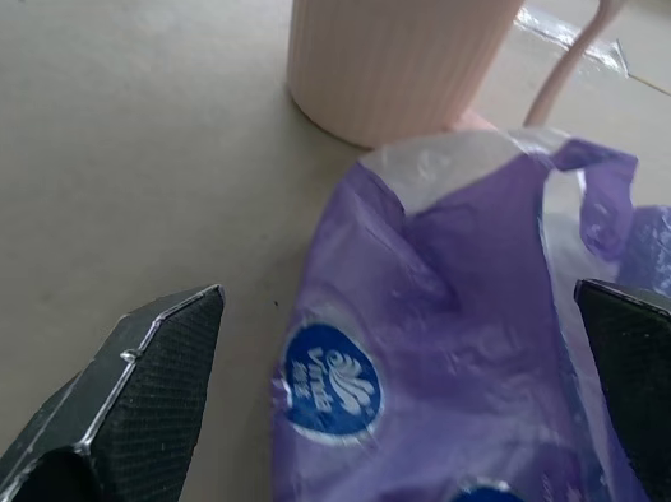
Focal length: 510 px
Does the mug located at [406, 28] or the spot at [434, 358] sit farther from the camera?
The mug located at [406, 28]
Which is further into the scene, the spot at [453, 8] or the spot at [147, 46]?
The spot at [147, 46]
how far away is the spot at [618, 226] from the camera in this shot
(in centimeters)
~11.1 centimeters
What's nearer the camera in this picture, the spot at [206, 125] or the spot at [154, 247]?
The spot at [154, 247]
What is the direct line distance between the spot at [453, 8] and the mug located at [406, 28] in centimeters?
~1.5 centimeters
